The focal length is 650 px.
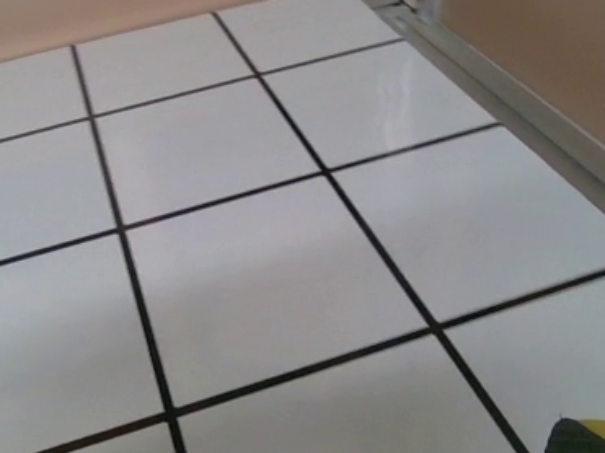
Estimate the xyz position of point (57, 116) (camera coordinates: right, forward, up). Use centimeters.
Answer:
(-14.2, 35.8, 6.4)

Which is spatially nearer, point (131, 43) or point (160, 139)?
point (160, 139)

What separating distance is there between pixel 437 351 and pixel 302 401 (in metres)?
0.052

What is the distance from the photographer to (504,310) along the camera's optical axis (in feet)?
0.818

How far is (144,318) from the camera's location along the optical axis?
0.248 meters

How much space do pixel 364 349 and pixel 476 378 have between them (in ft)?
0.127

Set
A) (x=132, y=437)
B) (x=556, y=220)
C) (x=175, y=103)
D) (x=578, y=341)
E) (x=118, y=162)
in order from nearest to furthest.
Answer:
(x=132, y=437) → (x=578, y=341) → (x=556, y=220) → (x=118, y=162) → (x=175, y=103)

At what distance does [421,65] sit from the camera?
382 millimetres

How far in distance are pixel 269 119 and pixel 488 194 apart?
0.392ft

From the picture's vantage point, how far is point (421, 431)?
0.213m

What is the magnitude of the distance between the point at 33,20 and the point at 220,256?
0.268m

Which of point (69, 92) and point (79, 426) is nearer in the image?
point (79, 426)

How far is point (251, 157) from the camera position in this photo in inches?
12.74

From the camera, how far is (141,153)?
329 millimetres

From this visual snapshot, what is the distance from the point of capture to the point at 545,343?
239mm

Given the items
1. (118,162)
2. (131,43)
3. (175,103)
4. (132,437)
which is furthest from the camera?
(131,43)

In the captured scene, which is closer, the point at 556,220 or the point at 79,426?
the point at 79,426

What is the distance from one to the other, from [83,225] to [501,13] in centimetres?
30.6

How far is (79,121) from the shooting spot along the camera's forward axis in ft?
1.161

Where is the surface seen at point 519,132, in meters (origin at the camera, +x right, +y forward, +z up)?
(0.118, 0.370, 0.052)

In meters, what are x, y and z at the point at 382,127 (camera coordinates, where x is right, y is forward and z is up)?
(0.040, 0.339, 0.051)

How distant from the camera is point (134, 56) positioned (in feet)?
1.337

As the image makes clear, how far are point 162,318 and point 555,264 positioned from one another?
15.6 cm
